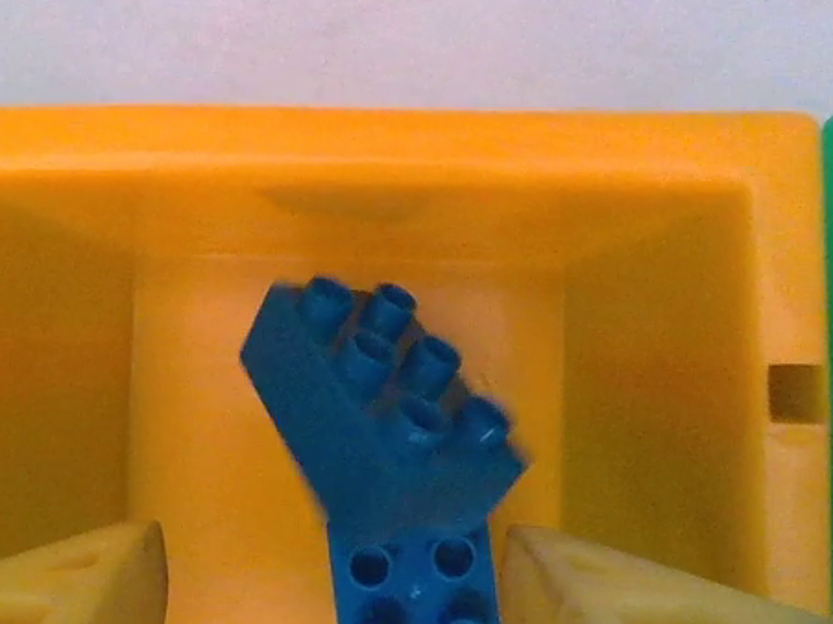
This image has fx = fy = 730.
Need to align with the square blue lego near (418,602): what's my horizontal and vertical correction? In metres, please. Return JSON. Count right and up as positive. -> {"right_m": 0.016, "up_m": -0.039}
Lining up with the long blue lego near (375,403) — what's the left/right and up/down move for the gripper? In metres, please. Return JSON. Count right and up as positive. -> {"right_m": 0.006, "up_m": 0.005}
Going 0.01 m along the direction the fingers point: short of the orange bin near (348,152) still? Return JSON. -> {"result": true}
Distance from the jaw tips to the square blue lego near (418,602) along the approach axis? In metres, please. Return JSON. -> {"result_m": 0.026}
